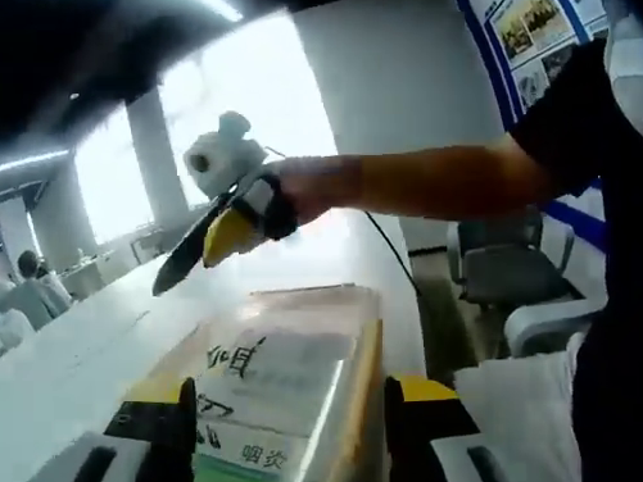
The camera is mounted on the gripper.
The surface at <352, 144> appears at a camera distance of 2.1 m.
Of the pair the surface at <508, 239> and the surface at <118, 214>, the one farther out is the surface at <118, 214>.
By my estimate, the surface at <340, 40> is 1.8 m from the camera.
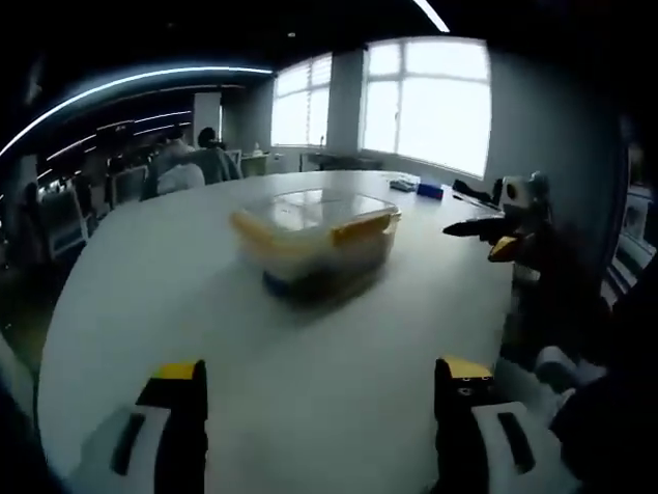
The surface at <368, 114> appears at a camera distance of 2.5 m.
Of the pair the surface at <483, 206> and the surface at <421, 256>, the one farther out is the surface at <483, 206>.
By my estimate, the surface at <301, 195> is 0.4 m from the camera.
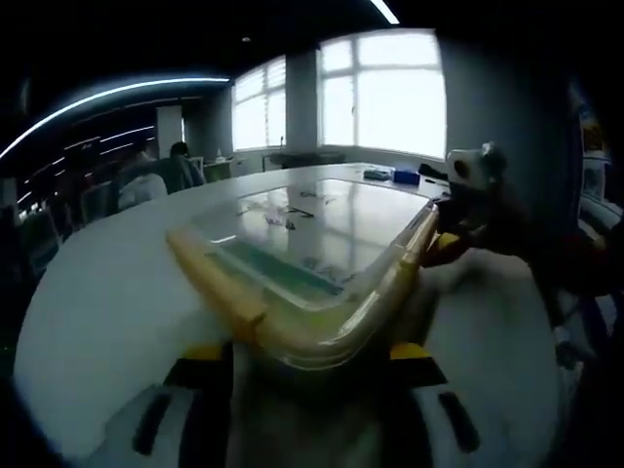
The surface at <370, 126> appears at a camera distance of 2.0 m.
Of the pair the surface at <393, 154> and the surface at <290, 133>, the one farther out is the surface at <290, 133>.
By my estimate, the surface at <161, 135> is 3.7 m from the camera.
